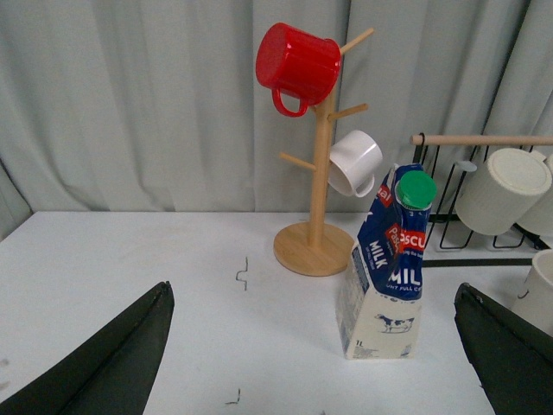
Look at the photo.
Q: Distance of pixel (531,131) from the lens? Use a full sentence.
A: By my estimate, pixel (531,131) is 51.8 cm from the camera.
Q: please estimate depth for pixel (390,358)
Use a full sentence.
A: In this image, the depth of pixel (390,358) is roughly 36.5 cm.
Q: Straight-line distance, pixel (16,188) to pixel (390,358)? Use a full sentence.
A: The 3D distance between pixel (16,188) and pixel (390,358) comes to 63.0 cm.
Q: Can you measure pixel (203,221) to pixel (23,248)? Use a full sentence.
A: From pixel (203,221) to pixel (23,248) it is 27.6 cm.
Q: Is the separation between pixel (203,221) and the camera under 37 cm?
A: No
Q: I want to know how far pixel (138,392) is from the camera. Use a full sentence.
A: The z-distance from the camera to pixel (138,392) is 8.1 cm.
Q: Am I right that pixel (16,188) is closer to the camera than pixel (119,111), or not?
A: No
